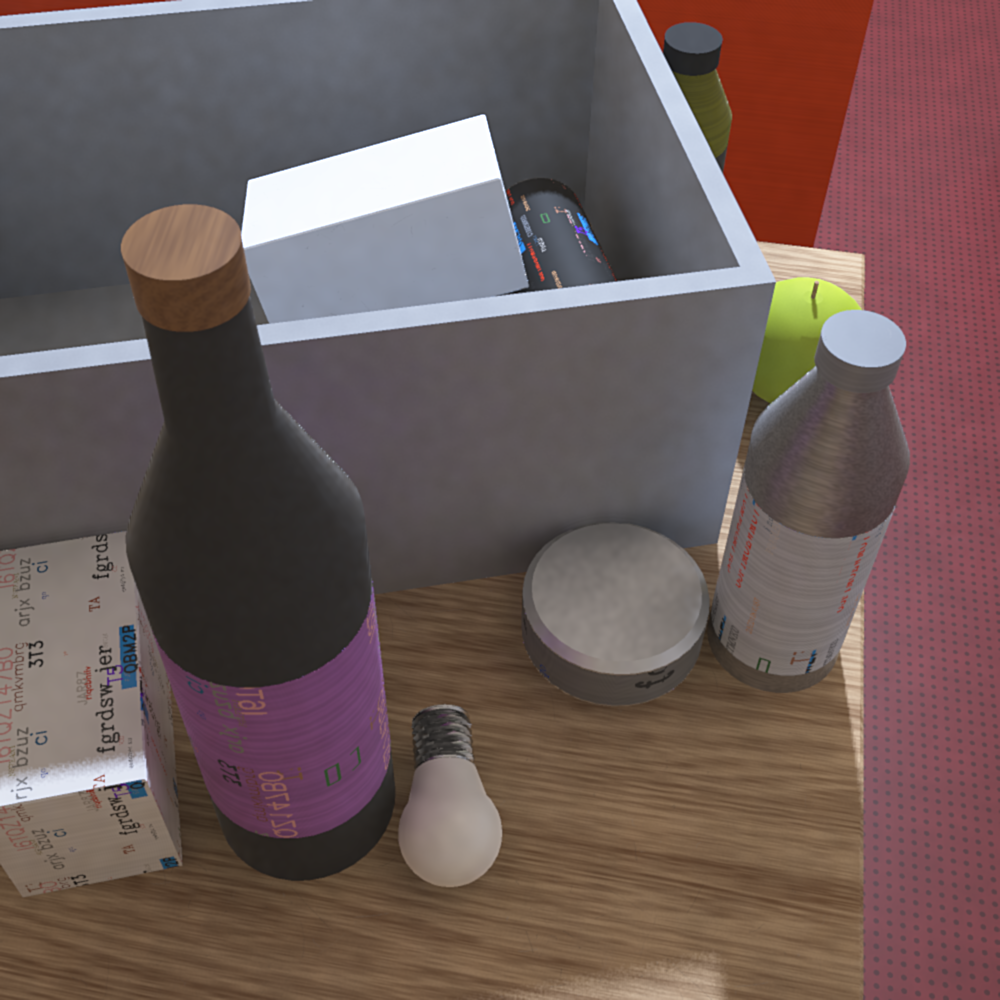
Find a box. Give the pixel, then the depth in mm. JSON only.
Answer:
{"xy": [384, 228], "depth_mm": 584}

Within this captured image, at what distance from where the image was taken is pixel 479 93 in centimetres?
71.3

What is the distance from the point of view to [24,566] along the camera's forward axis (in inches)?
21.32

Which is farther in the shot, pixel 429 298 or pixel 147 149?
pixel 147 149

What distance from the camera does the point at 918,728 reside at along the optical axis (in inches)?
60.36

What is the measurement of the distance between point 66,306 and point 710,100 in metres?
0.383

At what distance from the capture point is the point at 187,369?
34.1 centimetres

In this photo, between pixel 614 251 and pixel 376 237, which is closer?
pixel 376 237

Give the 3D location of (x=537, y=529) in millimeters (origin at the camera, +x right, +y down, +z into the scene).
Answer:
(18, 14, 612)

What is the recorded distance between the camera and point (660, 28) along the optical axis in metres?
1.065

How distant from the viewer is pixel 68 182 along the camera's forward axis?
706 mm

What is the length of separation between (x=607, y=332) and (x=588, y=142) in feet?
0.883

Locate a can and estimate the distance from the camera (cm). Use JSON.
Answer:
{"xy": [614, 613], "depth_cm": 57.8}

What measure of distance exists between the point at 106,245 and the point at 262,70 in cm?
14.4

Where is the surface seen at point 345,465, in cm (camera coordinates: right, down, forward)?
(-6.6, -1.5, 55.2)

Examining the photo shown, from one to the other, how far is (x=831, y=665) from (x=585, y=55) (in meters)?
0.355

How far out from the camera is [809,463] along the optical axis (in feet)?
1.597

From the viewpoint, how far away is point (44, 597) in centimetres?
53.2

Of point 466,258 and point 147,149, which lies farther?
point 147,149
